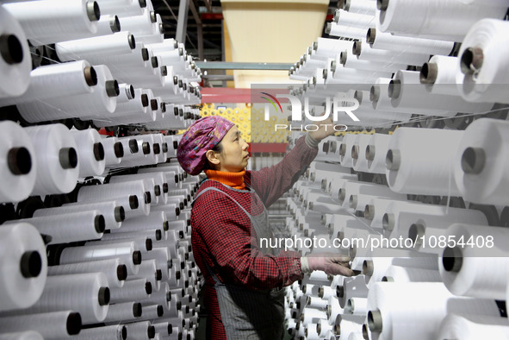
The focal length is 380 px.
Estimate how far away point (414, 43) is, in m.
0.90
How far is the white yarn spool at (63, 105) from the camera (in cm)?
96.1
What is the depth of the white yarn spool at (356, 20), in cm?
139.3
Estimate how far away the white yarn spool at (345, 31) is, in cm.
149.6
